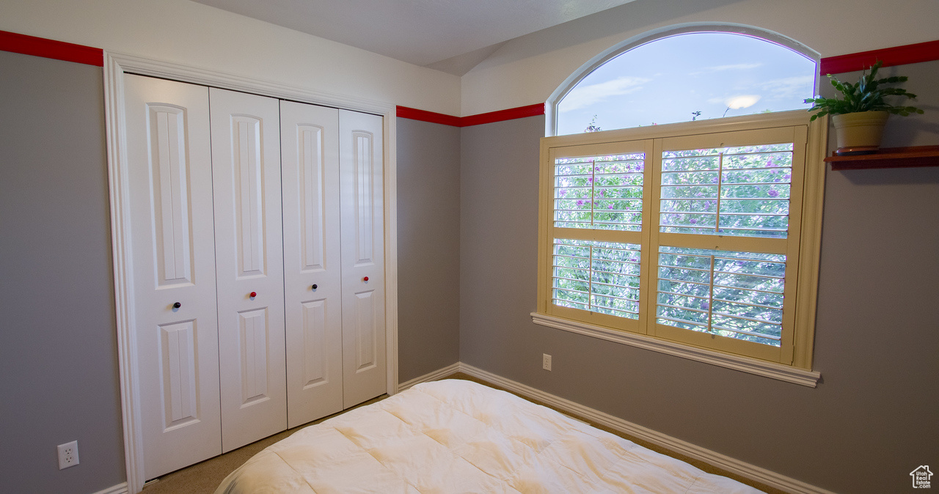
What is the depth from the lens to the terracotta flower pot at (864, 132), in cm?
174.1
